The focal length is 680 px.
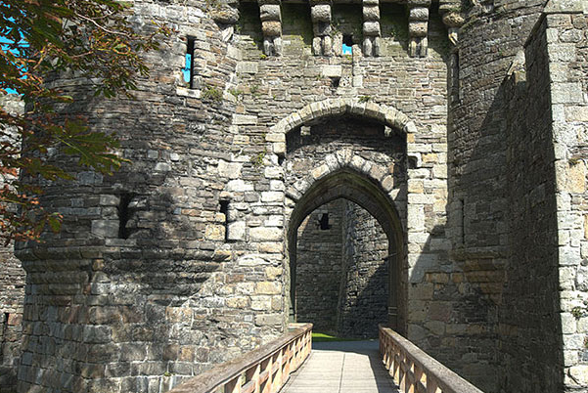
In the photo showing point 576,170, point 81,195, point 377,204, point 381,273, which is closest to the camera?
point 576,170

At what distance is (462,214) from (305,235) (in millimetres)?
13927

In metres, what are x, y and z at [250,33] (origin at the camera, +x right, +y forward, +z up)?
(-0.73, 11.90, 2.82)

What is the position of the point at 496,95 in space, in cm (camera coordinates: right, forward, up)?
(311, 1025, 156)

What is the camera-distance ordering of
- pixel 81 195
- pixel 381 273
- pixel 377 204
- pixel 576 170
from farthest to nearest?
pixel 381 273
pixel 377 204
pixel 81 195
pixel 576 170

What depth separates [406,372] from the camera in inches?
302

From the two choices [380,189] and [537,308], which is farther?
[380,189]

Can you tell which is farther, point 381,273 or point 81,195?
point 381,273

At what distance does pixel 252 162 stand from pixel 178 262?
2050 mm

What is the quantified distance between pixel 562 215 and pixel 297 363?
5.40 metres

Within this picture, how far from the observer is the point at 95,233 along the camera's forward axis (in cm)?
1037

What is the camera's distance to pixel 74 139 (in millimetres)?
5713

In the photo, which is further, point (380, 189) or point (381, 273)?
point (381, 273)

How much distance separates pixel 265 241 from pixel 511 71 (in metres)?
4.70

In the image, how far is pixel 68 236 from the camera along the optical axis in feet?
34.3

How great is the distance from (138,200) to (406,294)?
4.50 m

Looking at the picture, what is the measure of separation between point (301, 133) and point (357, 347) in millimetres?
5940

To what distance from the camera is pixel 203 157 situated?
11.1 metres

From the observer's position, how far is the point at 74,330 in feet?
34.7

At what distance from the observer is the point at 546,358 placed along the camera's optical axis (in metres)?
7.54

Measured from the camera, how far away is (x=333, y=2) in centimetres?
1160

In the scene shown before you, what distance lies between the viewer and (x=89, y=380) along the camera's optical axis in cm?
1021

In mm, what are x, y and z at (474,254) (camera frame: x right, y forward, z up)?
(2750, 10186, -885)
